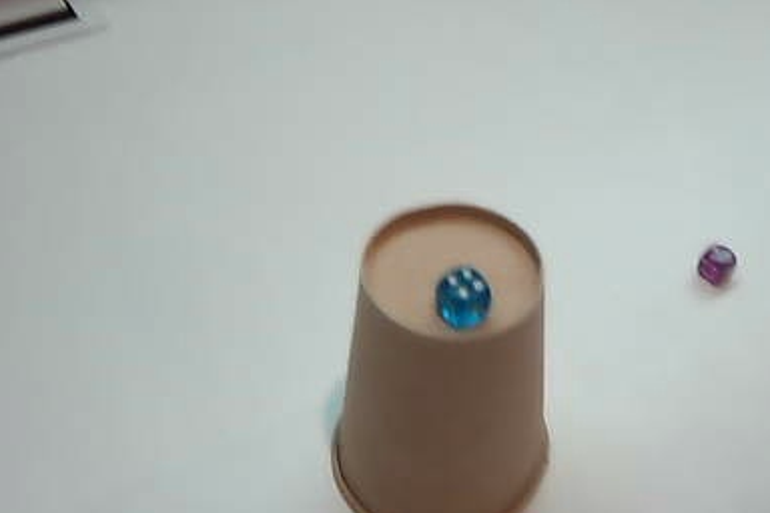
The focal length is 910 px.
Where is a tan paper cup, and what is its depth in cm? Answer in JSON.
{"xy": [440, 445], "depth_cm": 27.5}
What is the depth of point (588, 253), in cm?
39.6
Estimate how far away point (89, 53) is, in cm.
47.4
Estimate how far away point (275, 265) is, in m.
0.38
